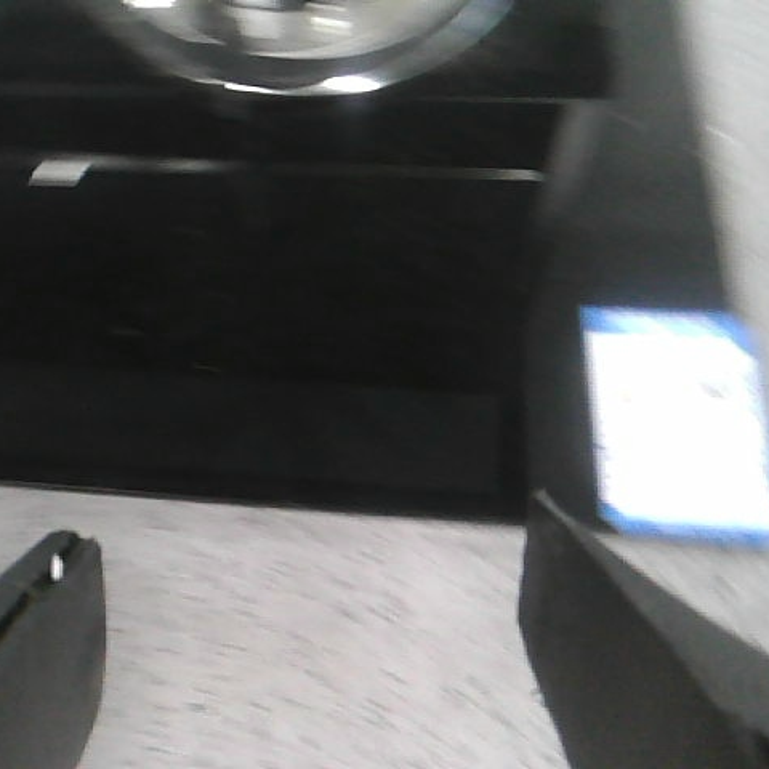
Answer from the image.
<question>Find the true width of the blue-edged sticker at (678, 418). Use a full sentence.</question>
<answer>To fit around the blue-edged sticker at (678, 418), the fingers should spread 55 millimetres.</answer>
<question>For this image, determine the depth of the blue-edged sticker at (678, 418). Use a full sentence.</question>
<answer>Along the camera's viewing axis, the blue-edged sticker at (678, 418) is 236 millimetres out.</answer>
